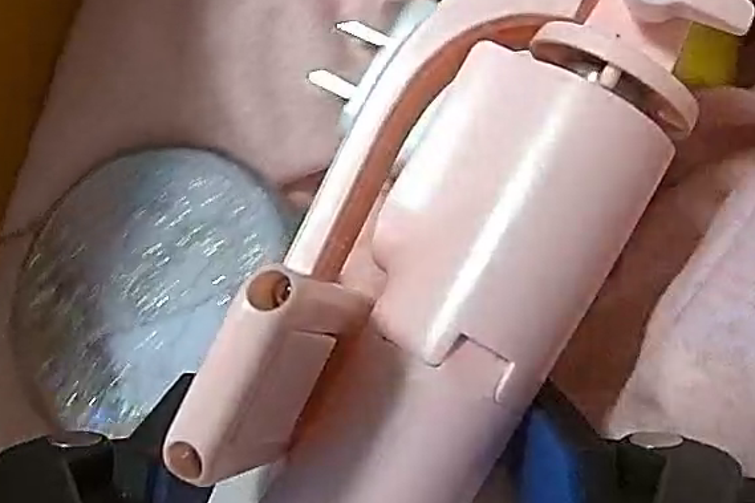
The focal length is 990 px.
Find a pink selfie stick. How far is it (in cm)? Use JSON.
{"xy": [419, 309], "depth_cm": 12.8}
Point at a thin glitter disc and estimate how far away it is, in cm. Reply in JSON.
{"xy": [139, 256], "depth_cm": 20.4}
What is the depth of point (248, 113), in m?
0.21
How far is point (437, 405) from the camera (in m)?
0.13
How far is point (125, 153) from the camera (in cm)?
21.6
